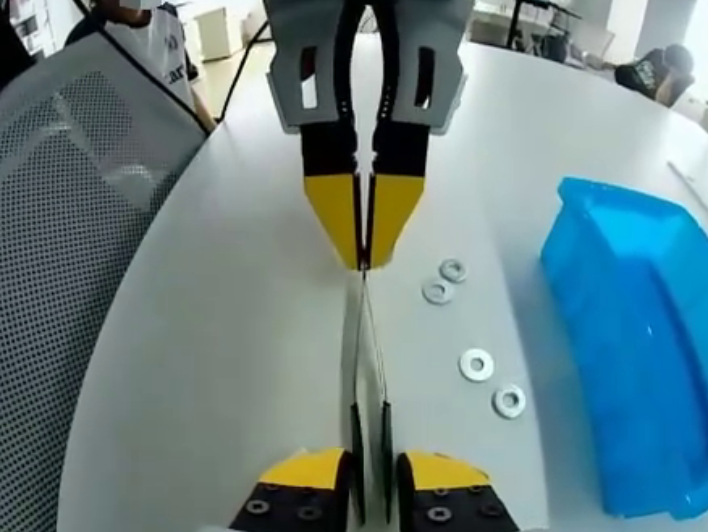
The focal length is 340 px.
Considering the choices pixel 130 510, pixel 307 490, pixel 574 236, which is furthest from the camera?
pixel 574 236

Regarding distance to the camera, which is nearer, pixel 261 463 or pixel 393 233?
pixel 261 463

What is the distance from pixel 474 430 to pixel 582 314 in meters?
0.077

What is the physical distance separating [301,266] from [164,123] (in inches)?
7.68

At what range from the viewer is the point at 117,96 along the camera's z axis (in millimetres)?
194

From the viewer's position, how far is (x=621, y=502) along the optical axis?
0.261 ft

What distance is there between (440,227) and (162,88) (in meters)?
0.259

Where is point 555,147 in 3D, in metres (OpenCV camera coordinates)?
(0.196, -0.123, 0.283)

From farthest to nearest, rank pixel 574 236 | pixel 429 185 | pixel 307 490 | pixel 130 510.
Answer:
1. pixel 429 185
2. pixel 574 236
3. pixel 130 510
4. pixel 307 490

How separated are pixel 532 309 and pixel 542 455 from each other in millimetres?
76

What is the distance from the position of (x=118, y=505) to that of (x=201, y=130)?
303 mm

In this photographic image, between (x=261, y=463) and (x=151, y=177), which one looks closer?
(x=261, y=463)

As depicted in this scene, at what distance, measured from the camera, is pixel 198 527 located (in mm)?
94

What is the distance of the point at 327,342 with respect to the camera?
0.151 metres

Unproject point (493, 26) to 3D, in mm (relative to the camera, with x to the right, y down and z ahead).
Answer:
(963, -1786, 1898)

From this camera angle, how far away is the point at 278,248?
0.626 feet

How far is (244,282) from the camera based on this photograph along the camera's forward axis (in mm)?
175

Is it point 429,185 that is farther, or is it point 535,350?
point 429,185

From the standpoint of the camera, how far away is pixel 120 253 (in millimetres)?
208

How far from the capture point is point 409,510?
0.227ft

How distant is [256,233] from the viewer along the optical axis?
0.654 ft

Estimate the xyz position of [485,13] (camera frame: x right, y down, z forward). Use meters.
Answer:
(0.816, -1.705, 1.688)

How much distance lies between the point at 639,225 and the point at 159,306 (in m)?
0.288
